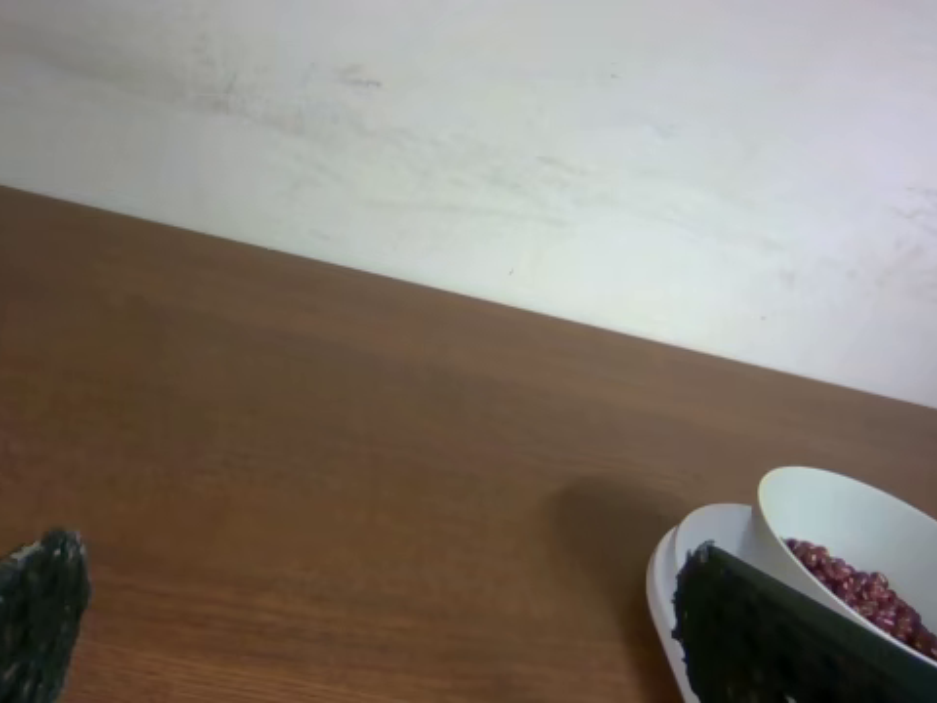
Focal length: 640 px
- Checking alignment with the bowl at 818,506: does the arm go left or right?
- Right.
- how far forward must the claw go to be level with the bowl
[millimeters] Roughly is fine.
- 190 mm.
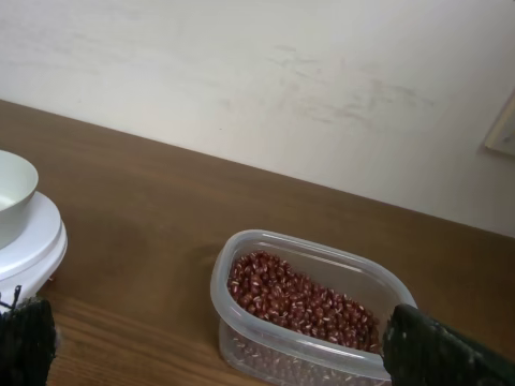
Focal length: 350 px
- Checking alignment with the container at 288,358: does the arm go left or right?
- Right.
- how far forward must the claw go to be level with the container at 288,358
[millimeters] Roughly is fine.
- 100 mm.
